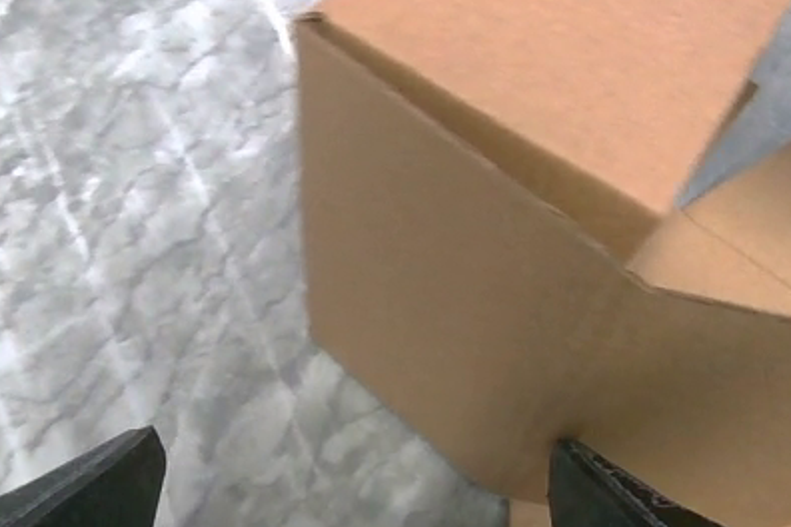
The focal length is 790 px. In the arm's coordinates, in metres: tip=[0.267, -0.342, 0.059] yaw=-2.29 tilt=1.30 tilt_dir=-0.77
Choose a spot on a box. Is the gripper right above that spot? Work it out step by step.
Box: pixel (526, 72)
Where the gripper would land: (323, 506)
Error right in the image ≈ 0.015 m
Error up in the image ≈ 0.042 m
Image right, in the arm's axes = (cos(yaw), sin(yaw)) = (cos(-2.29), sin(-2.29)) = (-0.659, -0.752)
Image up, in the arm's axes = (-sin(yaw), cos(yaw)) = (0.752, -0.659)
Move = error right · image right + error up · image up = 0.015 · (-0.659, -0.752) + 0.042 · (0.752, -0.659) = (0.022, -0.039) m
New position = tip + move = (0.267, -0.342) + (0.022, -0.039) = (0.289, -0.381) m
Length of the move = √(0.022² + (-0.039)²) = 0.045 m
Lined up (within 0.02 m)? 0.045 ≥ 0.02, so no
